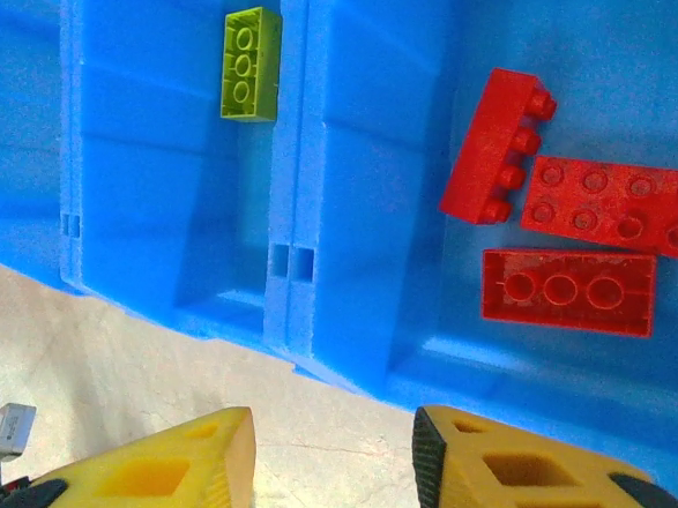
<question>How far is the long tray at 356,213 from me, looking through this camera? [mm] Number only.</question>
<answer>168</answer>
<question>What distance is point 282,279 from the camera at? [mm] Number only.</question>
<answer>160</answer>
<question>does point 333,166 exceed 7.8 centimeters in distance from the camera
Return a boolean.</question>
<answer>true</answer>
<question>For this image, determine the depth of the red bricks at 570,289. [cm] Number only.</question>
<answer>18.9</answer>
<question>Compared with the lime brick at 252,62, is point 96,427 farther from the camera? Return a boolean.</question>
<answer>true</answer>
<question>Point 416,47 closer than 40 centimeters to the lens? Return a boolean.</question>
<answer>true</answer>
